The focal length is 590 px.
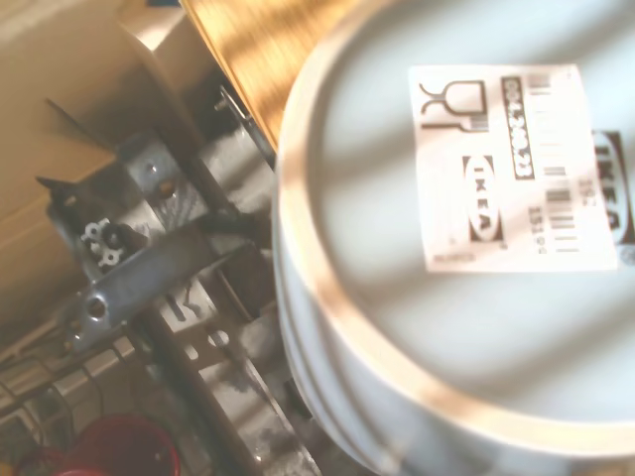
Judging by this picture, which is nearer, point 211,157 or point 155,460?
point 211,157

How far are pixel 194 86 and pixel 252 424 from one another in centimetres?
16.6

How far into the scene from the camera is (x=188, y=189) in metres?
0.27

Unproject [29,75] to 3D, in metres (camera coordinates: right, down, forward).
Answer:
(-0.127, -0.071, 0.256)

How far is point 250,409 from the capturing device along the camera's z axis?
28.0 cm

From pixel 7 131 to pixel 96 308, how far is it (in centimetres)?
11.6

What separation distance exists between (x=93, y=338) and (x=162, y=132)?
97 millimetres

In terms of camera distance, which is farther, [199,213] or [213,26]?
[199,213]

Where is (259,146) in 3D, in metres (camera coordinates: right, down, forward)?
(-0.032, -0.046, 0.287)

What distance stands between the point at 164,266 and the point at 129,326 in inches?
1.77

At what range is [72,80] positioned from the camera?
0.28 m

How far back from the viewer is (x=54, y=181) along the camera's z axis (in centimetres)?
28.0

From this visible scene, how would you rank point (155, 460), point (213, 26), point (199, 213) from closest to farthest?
point (213, 26) < point (199, 213) < point (155, 460)

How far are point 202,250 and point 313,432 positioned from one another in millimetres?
98

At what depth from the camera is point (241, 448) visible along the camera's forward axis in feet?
0.92

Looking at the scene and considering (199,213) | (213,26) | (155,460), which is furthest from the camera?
(155,460)

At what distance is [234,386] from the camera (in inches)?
11.04

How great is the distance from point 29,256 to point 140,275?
214 millimetres

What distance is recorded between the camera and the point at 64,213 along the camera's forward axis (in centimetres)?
27.2

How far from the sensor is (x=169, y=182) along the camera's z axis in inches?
10.68

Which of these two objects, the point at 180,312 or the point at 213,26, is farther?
the point at 180,312

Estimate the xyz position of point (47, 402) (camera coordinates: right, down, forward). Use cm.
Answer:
(-22.9, 13.2, 49.2)

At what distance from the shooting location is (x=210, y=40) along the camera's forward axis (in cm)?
20.3
